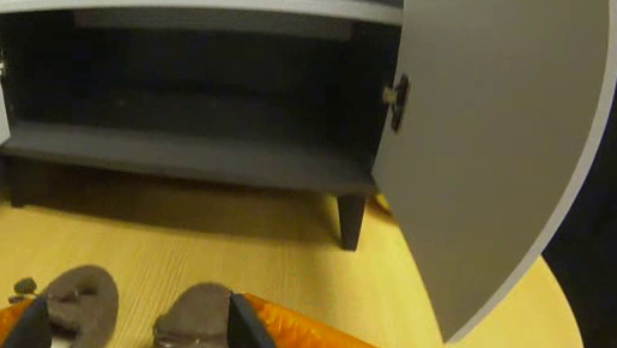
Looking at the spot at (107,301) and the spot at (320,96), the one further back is the spot at (320,96).
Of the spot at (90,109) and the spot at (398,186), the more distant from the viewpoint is the spot at (90,109).
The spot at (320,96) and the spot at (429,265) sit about 444 mm from each other.
